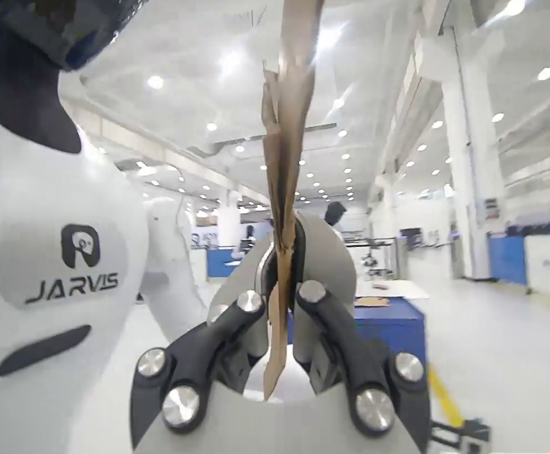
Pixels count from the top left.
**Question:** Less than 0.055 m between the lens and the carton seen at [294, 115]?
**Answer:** no

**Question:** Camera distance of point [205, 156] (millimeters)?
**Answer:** 6004 mm

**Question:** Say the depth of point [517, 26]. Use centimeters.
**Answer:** 321.1 cm

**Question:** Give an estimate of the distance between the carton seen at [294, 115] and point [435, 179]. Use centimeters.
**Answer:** 718.7 cm

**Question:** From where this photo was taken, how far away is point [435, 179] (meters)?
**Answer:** 6.085 m

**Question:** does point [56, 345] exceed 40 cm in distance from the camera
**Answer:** no

